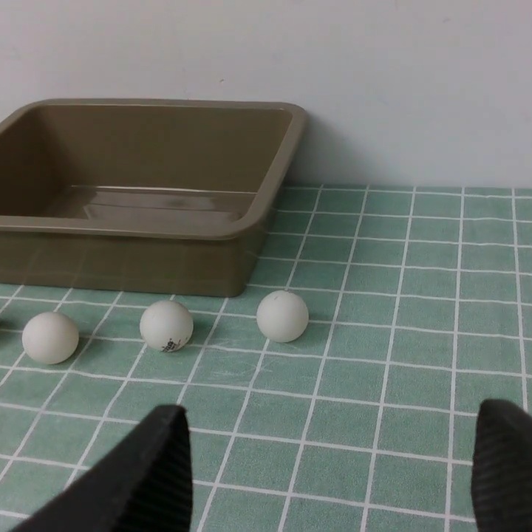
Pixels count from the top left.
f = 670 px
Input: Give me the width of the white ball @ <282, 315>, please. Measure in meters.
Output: ~0.039m
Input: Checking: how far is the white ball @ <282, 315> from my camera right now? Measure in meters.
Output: ~0.502m
